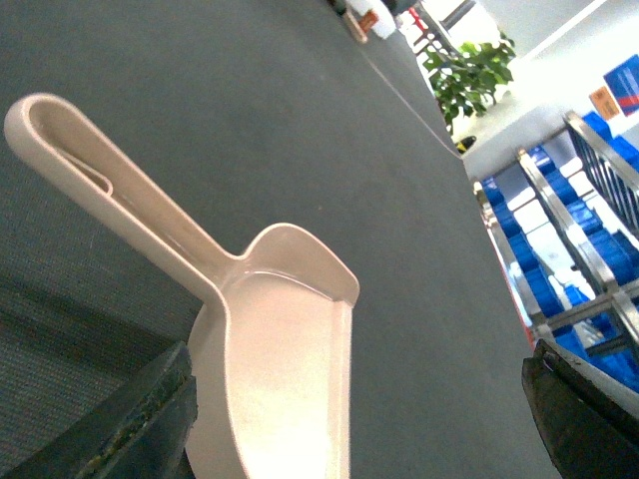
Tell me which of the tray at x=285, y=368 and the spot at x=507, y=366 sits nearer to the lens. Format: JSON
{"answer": "tray at x=285, y=368"}

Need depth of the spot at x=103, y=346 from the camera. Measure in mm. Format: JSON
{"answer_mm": 229}

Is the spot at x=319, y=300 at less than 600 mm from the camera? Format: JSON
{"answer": true}

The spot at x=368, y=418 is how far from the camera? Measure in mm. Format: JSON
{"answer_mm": 364}

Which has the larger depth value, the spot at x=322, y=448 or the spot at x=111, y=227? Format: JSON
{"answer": "spot at x=322, y=448"}

